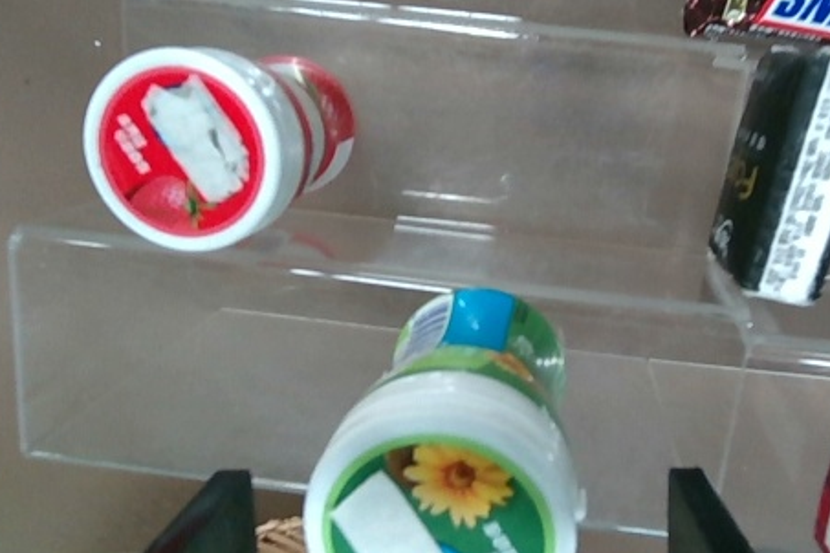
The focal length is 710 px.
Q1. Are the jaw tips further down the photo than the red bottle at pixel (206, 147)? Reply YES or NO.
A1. YES.

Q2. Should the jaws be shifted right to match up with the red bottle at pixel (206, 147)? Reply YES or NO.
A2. NO.

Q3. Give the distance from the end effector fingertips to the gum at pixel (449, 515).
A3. Looks like 1.9 centimeters.

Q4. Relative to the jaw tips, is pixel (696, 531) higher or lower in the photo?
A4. Pixel (696, 531) is lower in the photo.

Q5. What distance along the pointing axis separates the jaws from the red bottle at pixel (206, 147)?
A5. Approx. 4.1 centimeters.

